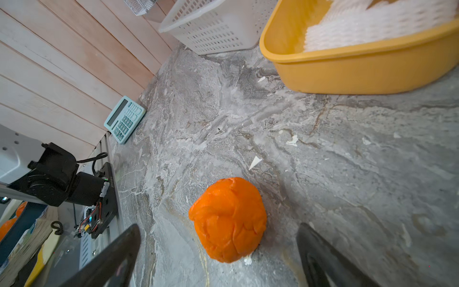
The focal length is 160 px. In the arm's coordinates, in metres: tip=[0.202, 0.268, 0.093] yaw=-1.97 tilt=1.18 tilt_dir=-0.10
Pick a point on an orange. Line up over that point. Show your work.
Orange: at (227, 213)
Spot straight below the gripper: (249, 239)
Error right in the picture ≈ -0.008 m
Error up in the picture ≈ 0.015 m
Picture right, in the arm's axes = (cos(yaw), sin(yaw)) = (cos(-1.97), sin(-1.97)) = (-0.389, -0.921)
Picture up, in the arm's axes = (-sin(yaw), cos(yaw)) = (0.921, -0.389)
Move = error right * picture right + error up * picture up = -0.008 * (-0.389, -0.921) + 0.015 * (0.921, -0.389) = (0.017, 0.002) m
New position = tip + move = (0.202, 0.268) + (0.017, 0.002) = (0.219, 0.270) m
Length of the move = sqrt(0.017^2 + 0.002^2) = 0.017 m
Lined up before moving (within 0.02 m)? 0.017 < 0.02, so yes
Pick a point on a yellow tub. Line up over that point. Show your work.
Yellow tub: at (391, 66)
Spot straight below the gripper: (249, 239)
Error right in the picture ≈ 0.126 m
Error up in the picture ≈ 0.099 m
Picture right, in the arm's axes = (cos(yaw), sin(yaw)) = (cos(-1.97), sin(-1.97)) = (-0.389, -0.921)
Picture up, in the arm's axes = (-sin(yaw), cos(yaw)) = (0.921, -0.389)
Move = error right * picture right + error up * picture up = 0.126 * (-0.389, -0.921) + 0.099 * (0.921, -0.389) = (0.042, -0.155) m
New position = tip + move = (0.202, 0.268) + (0.042, -0.155) = (0.244, 0.113) m
Length of the move = sqrt(0.042^2 + (-0.155)^2) = 0.161 m
Lined up before moving (within 0.02 m)? 0.161 >= 0.02, so no
